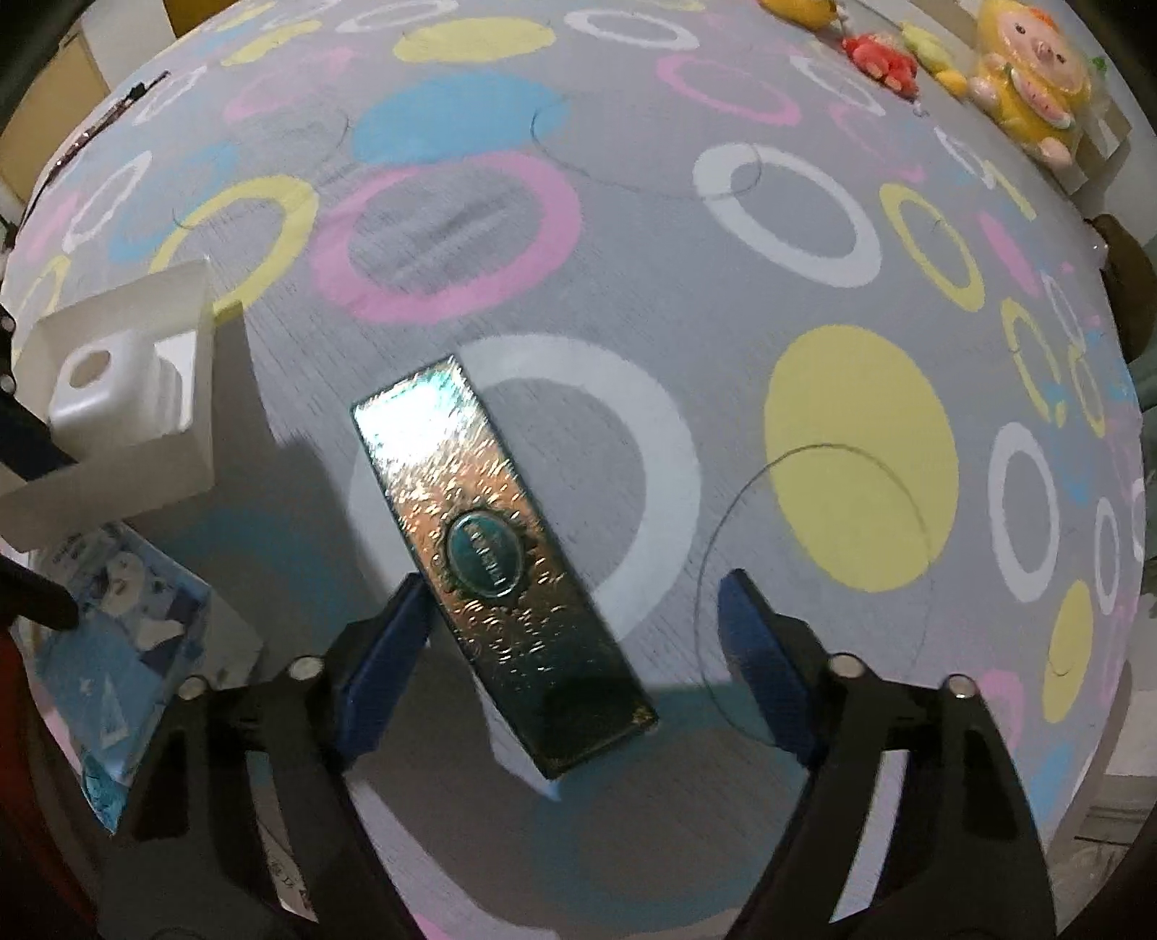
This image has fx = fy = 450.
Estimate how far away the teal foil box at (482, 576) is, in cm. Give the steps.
Actual span ≈ 3.8 cm
Edges: (438, 602), (552, 537)
Apparent span = sqrt((552 - 438)^2 + (602 - 537)^2) = 131 px
Depth = focal length * actual span / apparent span = 450 * 3.8 / 131 = 13.1 cm
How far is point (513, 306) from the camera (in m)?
0.143
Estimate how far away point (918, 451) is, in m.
0.149
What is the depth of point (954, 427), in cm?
15.6
